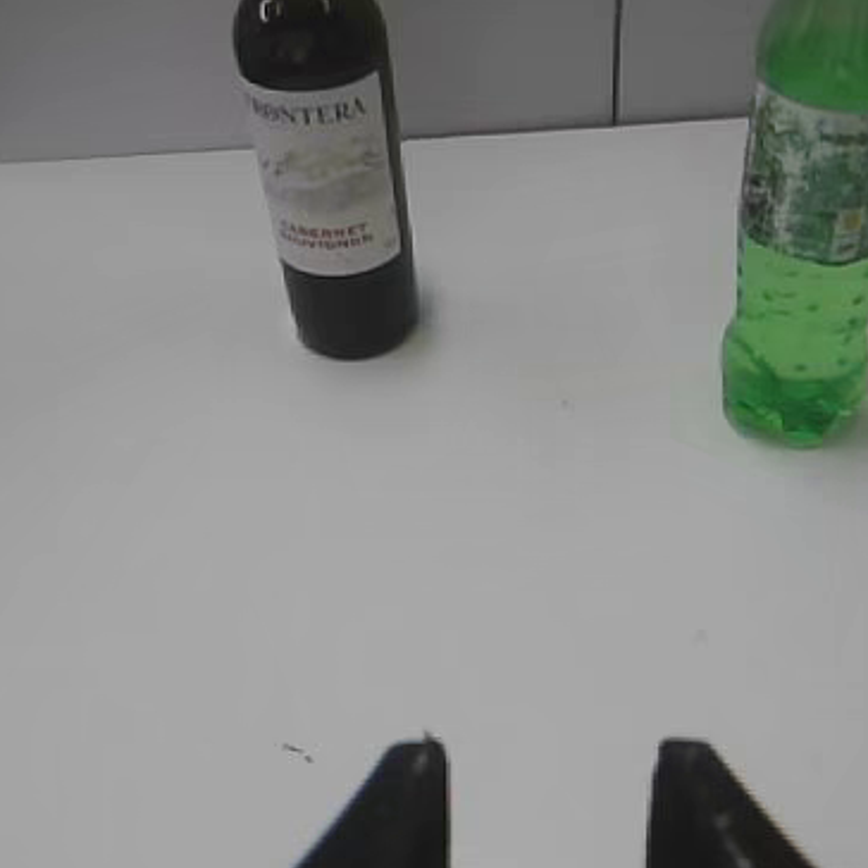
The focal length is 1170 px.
Prompt: Relative to the gripper's fingertips, which is farther away, the white label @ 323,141 or the green sprite bottle @ 847,51?
Response: The white label

Prompt: How should the gripper move laterally to back off from the dark bottle @ 313,53: to the right or to the left?
Response: Right

